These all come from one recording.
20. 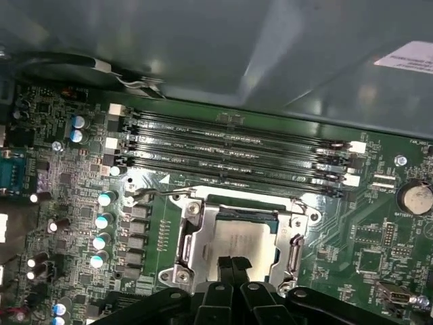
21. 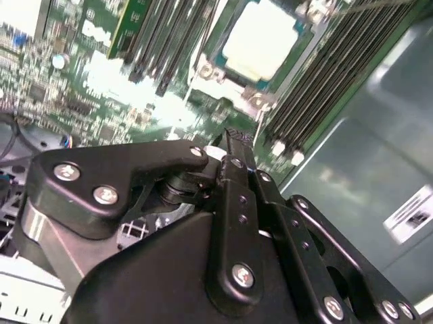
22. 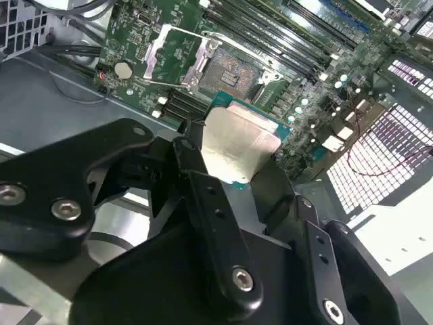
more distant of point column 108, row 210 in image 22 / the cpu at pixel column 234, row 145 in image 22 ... Point column 108, row 210 in image 22.
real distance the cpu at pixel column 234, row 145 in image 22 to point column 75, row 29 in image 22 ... 27 centimeters.
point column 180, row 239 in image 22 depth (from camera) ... 7 centimeters.
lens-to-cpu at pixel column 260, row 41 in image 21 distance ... 19 centimeters.
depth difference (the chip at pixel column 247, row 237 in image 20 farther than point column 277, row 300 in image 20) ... 7 centimeters.
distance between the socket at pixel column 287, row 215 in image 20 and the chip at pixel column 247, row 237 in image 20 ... 3 centimeters.
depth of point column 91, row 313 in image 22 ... 5 centimeters.
